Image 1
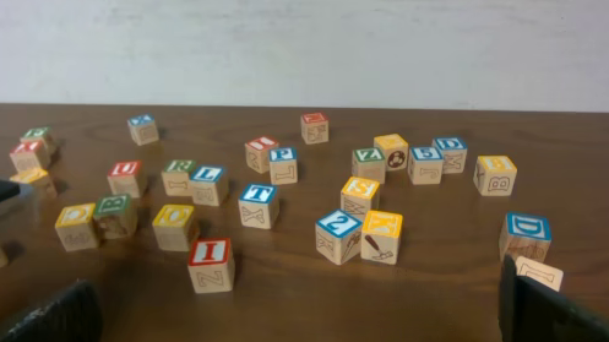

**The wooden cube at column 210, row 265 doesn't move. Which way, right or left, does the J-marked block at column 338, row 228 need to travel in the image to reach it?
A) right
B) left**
B) left

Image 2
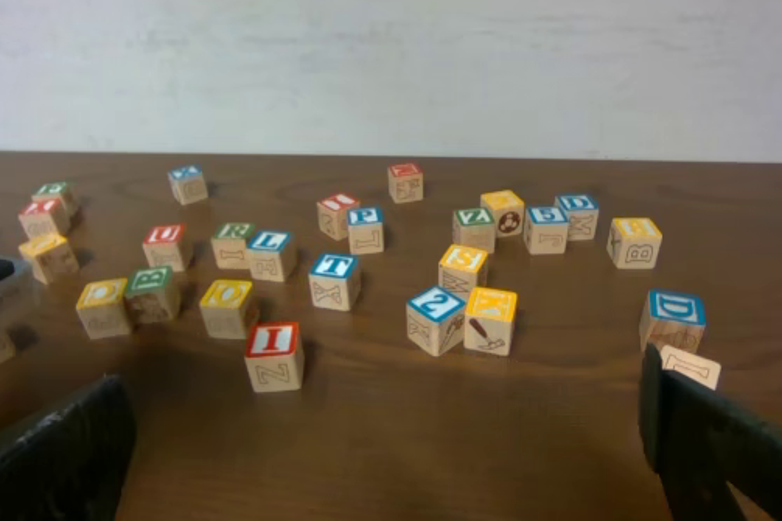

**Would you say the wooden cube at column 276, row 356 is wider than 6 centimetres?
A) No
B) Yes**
A) No

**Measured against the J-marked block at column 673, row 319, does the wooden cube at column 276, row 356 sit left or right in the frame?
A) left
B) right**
A) left

